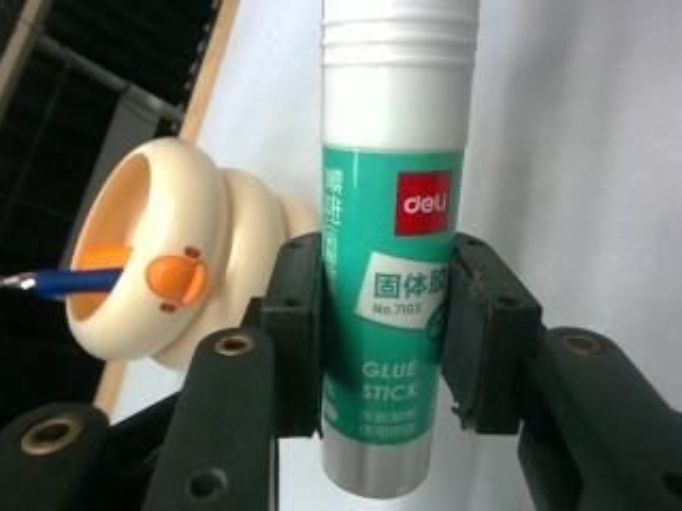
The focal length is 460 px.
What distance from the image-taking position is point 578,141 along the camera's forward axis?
0.17 m

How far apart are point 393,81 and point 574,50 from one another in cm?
14.7

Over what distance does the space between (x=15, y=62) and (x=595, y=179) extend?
128.7 centimetres

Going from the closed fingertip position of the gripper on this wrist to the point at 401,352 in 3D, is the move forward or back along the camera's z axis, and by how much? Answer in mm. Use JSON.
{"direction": "back", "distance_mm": 23}

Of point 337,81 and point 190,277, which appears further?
point 190,277

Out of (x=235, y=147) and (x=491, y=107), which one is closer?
(x=491, y=107)

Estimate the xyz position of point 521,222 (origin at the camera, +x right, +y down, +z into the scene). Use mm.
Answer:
(69, -13, 178)

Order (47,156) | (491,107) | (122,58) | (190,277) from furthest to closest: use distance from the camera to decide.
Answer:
(122,58) > (47,156) > (491,107) > (190,277)

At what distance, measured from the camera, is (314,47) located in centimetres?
32.7

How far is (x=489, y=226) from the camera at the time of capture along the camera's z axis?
0.614ft

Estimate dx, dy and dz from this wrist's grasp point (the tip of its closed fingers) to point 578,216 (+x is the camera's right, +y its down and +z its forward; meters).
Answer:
(0.075, -0.021, 0.050)

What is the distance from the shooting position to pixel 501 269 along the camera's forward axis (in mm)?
87

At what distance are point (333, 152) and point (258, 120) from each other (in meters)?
0.29

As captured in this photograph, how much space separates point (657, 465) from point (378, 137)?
0.06 m

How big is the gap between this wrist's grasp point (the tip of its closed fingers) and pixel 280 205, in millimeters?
132

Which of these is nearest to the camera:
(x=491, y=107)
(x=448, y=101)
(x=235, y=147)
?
(x=448, y=101)

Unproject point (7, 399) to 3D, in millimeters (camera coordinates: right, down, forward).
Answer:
(-1061, 458, 1451)

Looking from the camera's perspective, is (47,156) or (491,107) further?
(47,156)

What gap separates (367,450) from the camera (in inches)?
3.83

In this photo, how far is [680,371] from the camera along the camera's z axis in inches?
5.11

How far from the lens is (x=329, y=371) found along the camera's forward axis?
0.317 ft

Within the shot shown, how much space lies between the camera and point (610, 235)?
154 mm

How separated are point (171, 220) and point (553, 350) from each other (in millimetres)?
145

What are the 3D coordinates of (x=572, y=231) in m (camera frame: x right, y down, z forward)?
(0.081, -0.009, 0.163)

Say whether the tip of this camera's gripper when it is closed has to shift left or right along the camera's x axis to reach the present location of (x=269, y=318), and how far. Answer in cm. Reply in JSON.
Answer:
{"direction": "left", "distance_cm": 2.0}

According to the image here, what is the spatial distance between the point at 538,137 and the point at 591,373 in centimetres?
14.1

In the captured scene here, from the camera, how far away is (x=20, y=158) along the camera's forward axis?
4.758 feet
